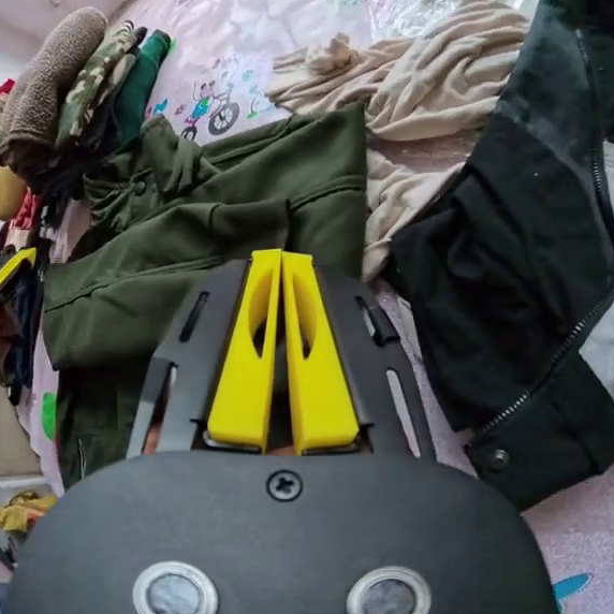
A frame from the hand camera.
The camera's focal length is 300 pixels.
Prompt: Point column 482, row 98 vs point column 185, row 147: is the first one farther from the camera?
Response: no

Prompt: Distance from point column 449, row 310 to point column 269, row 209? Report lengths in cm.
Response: Roughly 16.6 cm.

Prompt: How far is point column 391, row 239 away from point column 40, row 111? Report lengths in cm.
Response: 57.8 cm

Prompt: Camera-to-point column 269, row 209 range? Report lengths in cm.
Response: Around 25.0 cm.

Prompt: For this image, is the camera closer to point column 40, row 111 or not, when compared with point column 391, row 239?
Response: no

